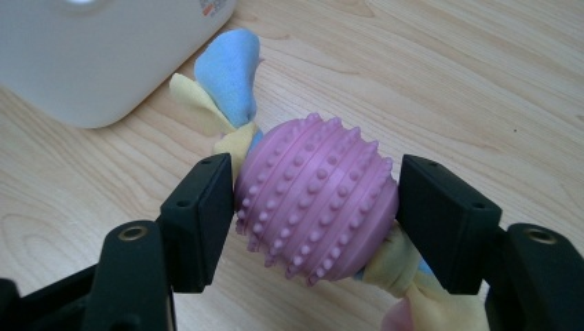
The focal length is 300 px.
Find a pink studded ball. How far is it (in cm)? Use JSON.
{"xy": [317, 186], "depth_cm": 8.6}
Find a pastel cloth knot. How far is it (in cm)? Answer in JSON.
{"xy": [226, 65], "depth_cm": 12.1}
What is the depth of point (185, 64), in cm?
23.2
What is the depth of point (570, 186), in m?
0.199
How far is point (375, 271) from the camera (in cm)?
9.6
